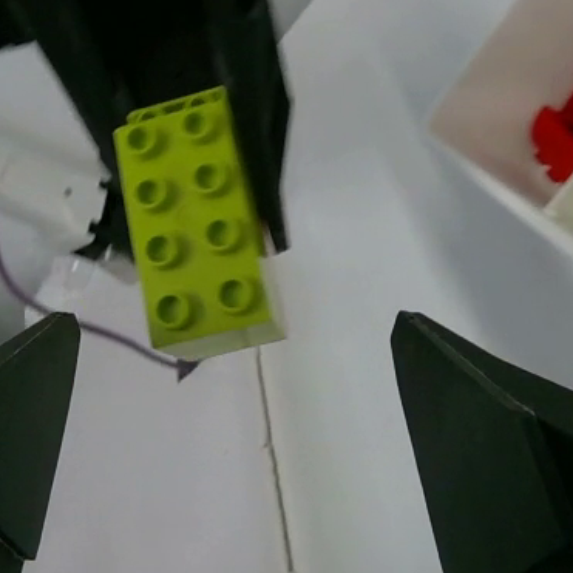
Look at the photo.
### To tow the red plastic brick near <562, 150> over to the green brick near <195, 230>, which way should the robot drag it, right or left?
left

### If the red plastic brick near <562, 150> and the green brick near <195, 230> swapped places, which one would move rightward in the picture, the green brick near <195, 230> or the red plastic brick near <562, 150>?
the green brick

